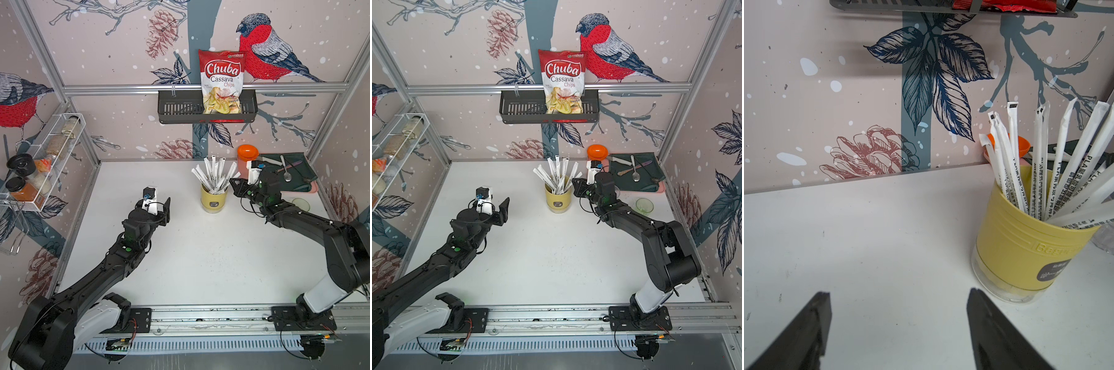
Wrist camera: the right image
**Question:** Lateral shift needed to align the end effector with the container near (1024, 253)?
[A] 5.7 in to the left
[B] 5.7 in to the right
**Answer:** B

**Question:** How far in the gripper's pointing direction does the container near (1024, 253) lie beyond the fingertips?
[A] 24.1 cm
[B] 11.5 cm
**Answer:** B

